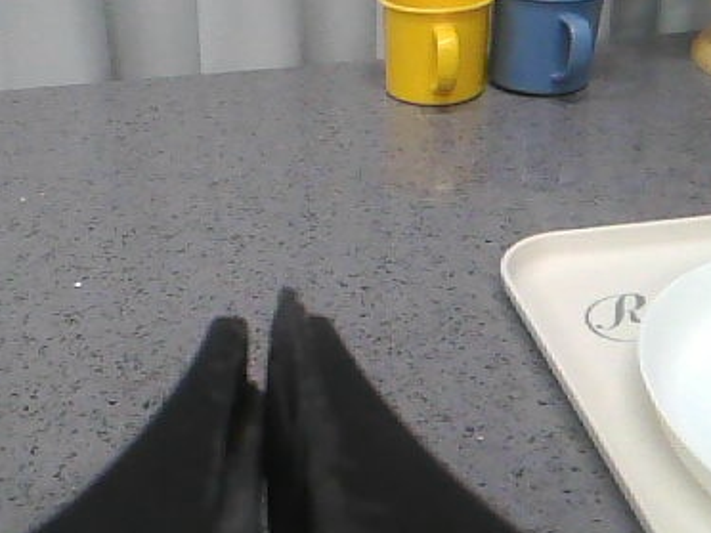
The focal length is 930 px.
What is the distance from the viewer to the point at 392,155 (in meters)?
0.57

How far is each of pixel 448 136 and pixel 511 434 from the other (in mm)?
273

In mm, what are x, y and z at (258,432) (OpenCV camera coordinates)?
(-11, 19, 108)

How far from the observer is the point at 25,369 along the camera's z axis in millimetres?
391

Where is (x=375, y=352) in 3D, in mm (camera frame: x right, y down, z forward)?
(8, 36, 400)

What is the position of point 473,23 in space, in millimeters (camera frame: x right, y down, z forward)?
(76, -156, 601)

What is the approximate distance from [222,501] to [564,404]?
31.0 cm

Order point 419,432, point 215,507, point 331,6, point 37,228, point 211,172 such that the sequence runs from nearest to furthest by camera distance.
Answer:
point 215,507, point 419,432, point 37,228, point 211,172, point 331,6

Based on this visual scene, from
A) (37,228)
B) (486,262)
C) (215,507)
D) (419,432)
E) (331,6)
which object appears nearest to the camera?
(215,507)

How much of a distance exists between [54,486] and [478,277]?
0.701ft

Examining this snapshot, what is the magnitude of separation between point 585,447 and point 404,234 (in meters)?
0.17

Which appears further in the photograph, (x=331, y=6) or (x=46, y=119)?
(x=331, y=6)

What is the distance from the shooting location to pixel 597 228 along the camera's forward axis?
464mm

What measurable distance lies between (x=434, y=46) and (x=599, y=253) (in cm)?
20.5

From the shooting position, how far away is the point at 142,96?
0.66 metres

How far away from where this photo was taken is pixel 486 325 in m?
0.42

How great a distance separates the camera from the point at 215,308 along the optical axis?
42.8 cm

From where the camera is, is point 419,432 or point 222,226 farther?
point 222,226

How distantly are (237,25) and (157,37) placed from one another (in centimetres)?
6.2

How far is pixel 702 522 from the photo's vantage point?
1.058ft

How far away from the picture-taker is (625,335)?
0.41 metres

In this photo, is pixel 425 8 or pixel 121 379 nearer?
pixel 121 379

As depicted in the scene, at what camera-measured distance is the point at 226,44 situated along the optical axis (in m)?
0.69
